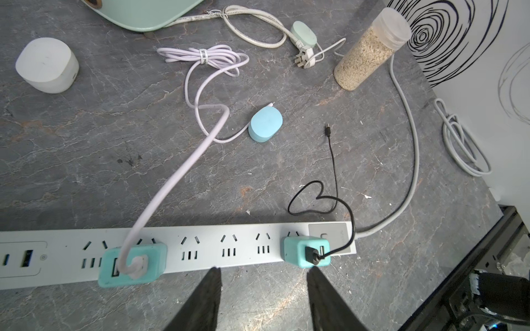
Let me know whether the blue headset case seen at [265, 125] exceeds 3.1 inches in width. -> Nope
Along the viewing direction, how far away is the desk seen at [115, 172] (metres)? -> 0.224 metres
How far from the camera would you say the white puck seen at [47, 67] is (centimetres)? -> 21.0 centimetres
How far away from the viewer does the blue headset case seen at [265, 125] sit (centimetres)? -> 28.5 centimetres
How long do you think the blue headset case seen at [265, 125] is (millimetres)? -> 63 millimetres
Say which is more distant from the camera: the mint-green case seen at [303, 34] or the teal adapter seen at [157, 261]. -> The mint-green case
